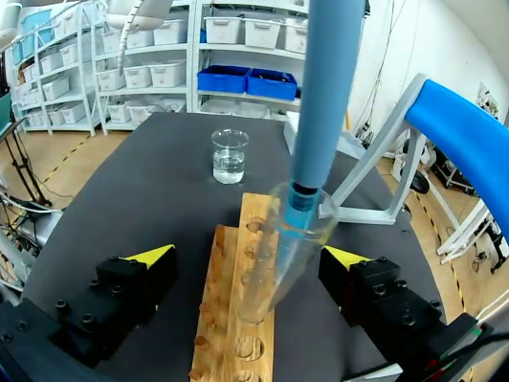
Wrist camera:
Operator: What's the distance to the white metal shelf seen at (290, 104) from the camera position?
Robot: 207.2 centimetres
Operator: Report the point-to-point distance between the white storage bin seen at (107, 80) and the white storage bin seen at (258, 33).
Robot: 156.9 centimetres
